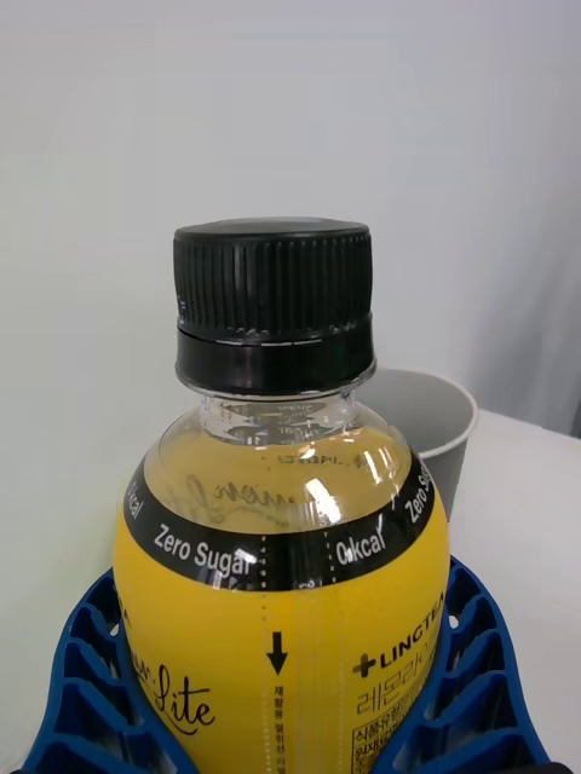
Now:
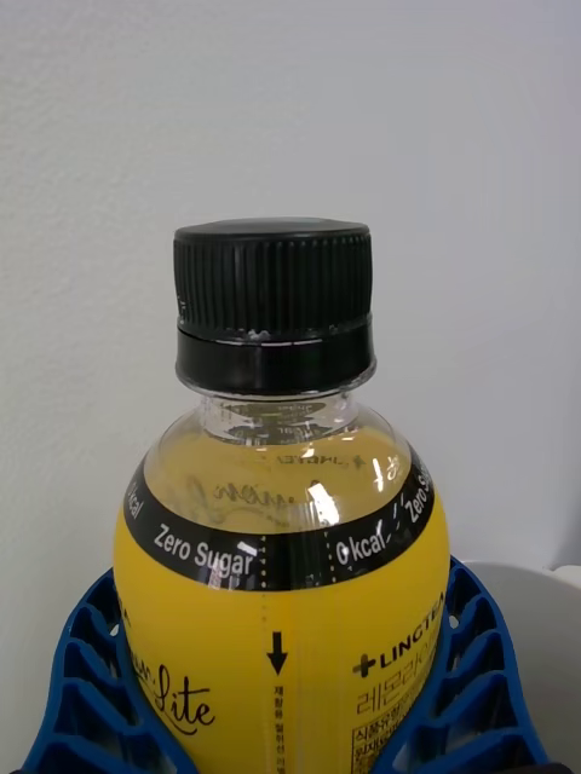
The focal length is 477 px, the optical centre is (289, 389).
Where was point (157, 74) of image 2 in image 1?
[158, 74]
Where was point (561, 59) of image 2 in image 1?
[413, 32]
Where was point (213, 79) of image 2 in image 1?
[184, 73]
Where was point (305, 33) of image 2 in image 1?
[232, 41]
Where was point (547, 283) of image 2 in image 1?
[421, 189]
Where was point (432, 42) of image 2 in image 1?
[313, 34]
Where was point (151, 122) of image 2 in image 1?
[156, 98]
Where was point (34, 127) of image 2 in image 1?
[106, 105]
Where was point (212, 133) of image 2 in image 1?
[186, 102]
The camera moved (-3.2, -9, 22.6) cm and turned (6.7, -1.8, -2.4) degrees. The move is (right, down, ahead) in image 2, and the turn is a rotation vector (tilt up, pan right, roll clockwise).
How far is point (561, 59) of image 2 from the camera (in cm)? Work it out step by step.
In image 1: (413, 32)
Lens distortion: small
Without the rotation = (413, 32) rotated by (-6.7, 1.8, 2.4) degrees = (432, 115)
Disparity in x = 432 − 561 = -129 px
Pixels from centre = 432 − 289 = 143 px
Depth = (focal length × move right − pixels from centre × move ahead) ÷ disparity = (477 × (-3.2) − 143 × 22.6) ÷ (-129) = (-1526.4 − 3231.8) ÷ (-129) = -4758.2 ÷ (-129) = 36.9 cm
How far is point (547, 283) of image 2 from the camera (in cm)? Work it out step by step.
In image 1: (421, 189)
Lens distortion: small
Without the rotation = (421, 189) rotated by (-6.7, 1.8, 2.4) degrees = (439, 256)
Disparity in x = 439 − 547 = -108 px
Pixels from centre = 439 − 289 = 150 px
Depth = (focal length × move right − pixels from centre × move ahead) ÷ disparity = (477 × (-3.2) − 150 × 22.6) ÷ (-108) = (-1526.4 − 3390) ÷ (-108) = -4916.4 ÷ (-108) = 45.5 cm
